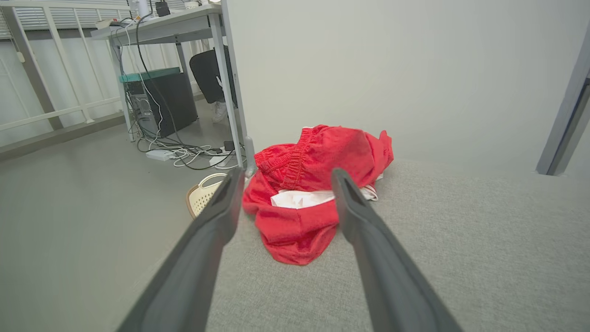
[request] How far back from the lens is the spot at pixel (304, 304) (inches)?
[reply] 8.3 inches
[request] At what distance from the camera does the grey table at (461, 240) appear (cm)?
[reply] 24.9 centimetres
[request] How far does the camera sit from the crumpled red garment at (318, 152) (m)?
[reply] 0.277 metres
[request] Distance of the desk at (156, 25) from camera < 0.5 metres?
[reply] no
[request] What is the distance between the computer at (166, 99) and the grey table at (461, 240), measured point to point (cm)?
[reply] 199.6 centimetres
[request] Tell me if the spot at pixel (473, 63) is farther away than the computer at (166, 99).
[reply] no
